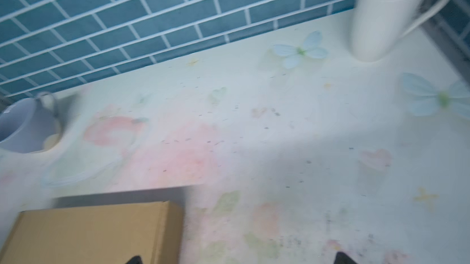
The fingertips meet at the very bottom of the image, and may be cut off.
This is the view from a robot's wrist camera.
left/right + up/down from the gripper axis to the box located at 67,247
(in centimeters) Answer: left by 23.6cm, down by 14.3cm
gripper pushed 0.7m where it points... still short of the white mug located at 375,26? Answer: no
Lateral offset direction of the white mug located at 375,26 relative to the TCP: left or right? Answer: right
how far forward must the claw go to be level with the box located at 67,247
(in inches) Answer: approx. 4.7in
